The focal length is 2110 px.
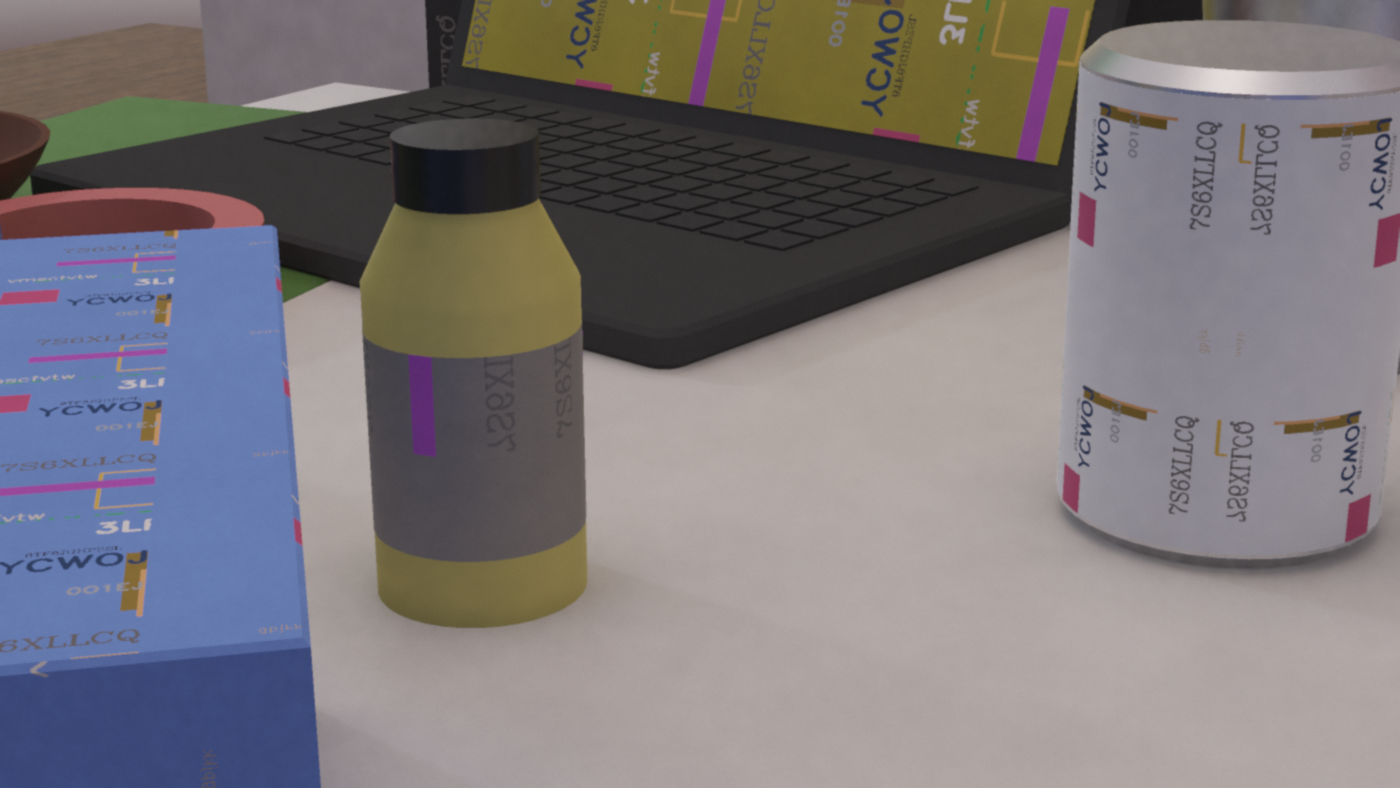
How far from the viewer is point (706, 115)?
846 mm

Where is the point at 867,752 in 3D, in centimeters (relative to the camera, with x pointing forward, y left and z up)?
(38.6, -3.1, -6.6)

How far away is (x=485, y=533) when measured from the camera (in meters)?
0.430

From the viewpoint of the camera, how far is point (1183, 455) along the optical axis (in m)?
0.455

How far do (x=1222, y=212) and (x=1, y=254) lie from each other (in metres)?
0.240

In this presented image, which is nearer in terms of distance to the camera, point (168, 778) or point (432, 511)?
point (168, 778)

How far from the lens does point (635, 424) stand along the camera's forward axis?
0.554 m

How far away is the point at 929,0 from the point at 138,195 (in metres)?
0.296

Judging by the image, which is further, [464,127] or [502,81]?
[502,81]

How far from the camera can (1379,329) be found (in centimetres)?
45.2

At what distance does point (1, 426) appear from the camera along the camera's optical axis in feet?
0.899

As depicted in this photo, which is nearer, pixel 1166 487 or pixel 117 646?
pixel 117 646

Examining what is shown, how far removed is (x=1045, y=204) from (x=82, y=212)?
324 millimetres

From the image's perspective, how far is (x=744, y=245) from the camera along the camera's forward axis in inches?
26.67

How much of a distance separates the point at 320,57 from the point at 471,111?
2.157 meters

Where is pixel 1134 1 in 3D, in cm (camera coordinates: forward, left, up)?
(88.2, -18.2, 16.4)

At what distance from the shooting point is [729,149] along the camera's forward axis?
0.807 m
